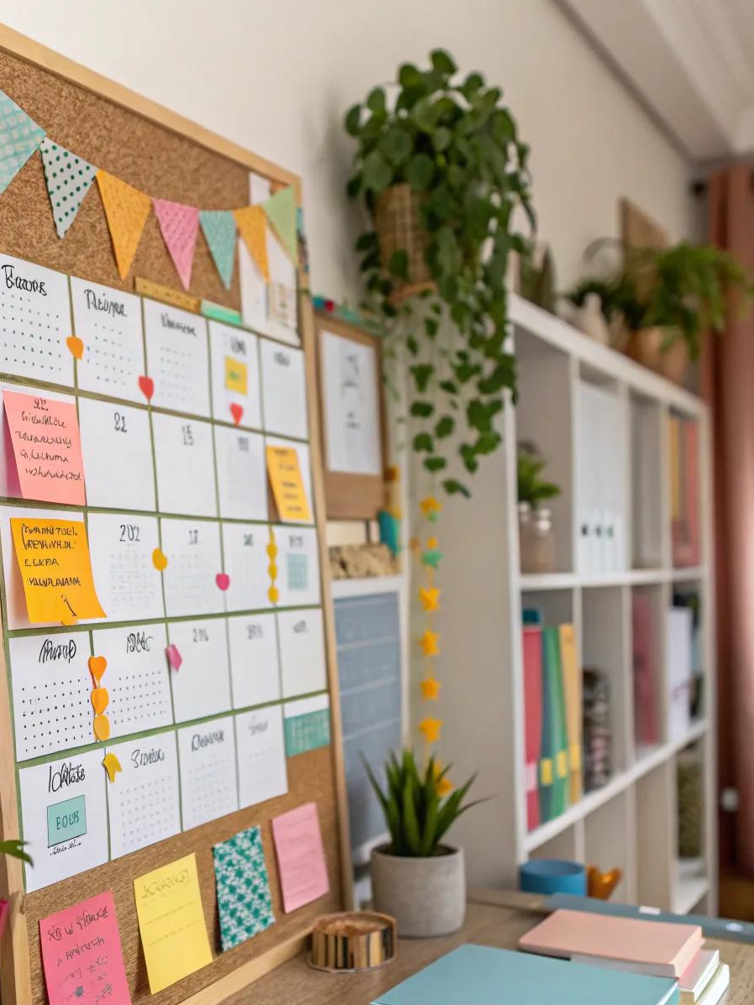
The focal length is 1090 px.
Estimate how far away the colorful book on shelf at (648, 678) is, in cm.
247.7
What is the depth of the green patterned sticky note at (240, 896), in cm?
124.1
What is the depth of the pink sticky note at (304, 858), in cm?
135.5
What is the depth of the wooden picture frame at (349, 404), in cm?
160.4
